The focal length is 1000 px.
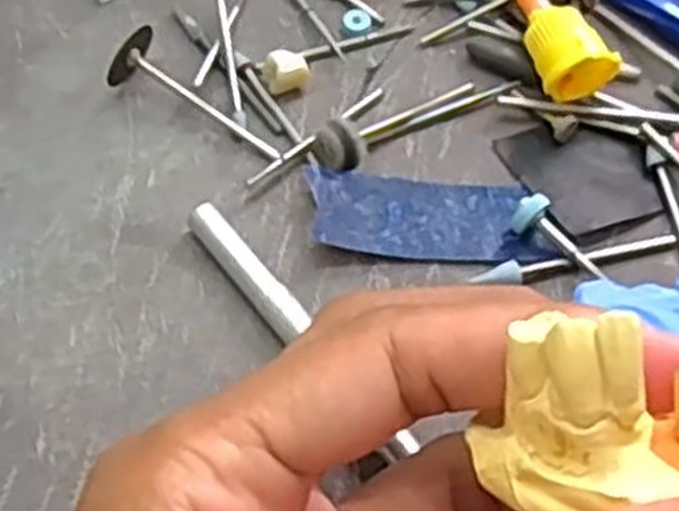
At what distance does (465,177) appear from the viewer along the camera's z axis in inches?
9.47

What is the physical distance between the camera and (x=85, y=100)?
247 millimetres

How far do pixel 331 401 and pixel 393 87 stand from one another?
0.12m

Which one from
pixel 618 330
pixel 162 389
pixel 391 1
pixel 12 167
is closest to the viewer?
pixel 618 330

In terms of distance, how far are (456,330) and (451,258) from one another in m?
0.08

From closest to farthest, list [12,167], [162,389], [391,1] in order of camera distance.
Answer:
[162,389] < [12,167] < [391,1]

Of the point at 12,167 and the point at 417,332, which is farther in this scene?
the point at 12,167

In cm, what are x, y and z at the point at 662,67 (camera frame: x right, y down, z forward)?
(7.9, -4.7, 25.5)

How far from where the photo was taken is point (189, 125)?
0.24 meters

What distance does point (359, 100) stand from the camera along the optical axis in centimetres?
24.9

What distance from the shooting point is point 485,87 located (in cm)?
25.2

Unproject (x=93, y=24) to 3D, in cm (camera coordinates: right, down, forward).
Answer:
(-6.5, -6.1, 25.8)

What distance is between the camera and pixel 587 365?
13.2cm

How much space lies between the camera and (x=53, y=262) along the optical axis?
0.735ft

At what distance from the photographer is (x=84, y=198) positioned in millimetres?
232

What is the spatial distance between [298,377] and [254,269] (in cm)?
7.2

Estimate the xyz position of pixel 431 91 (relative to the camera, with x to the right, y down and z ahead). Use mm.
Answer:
(23, -41, 252)

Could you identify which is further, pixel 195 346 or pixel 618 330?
pixel 195 346

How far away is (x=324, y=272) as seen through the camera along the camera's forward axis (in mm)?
227

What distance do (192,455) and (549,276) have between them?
4.31 inches

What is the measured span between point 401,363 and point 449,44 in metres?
0.13

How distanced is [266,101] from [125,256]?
0.05 meters
